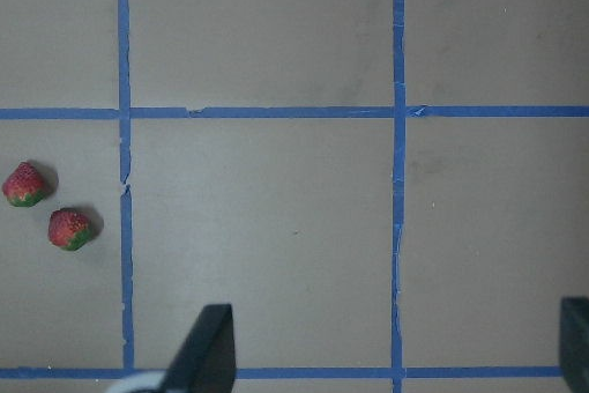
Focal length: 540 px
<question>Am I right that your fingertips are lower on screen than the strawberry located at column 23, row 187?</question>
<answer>Yes.</answer>
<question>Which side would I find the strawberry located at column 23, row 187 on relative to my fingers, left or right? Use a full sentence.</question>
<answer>With respect to the fingers, the strawberry located at column 23, row 187 is located on the left.</answer>
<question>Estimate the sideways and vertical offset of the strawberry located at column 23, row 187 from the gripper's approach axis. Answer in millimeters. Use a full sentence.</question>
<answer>To line the gripper up with the strawberry located at column 23, row 187 in its own frame, it should move 292 mm left and 29 mm down.</answer>
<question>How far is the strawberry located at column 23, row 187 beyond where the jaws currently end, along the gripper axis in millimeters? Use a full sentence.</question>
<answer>The gripper's remaining advance to be level with the strawberry located at column 23, row 187 is 284 mm.</answer>
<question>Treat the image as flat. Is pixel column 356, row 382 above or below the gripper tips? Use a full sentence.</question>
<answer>In the image, pixel column 356, row 382 is below the gripper tips.</answer>
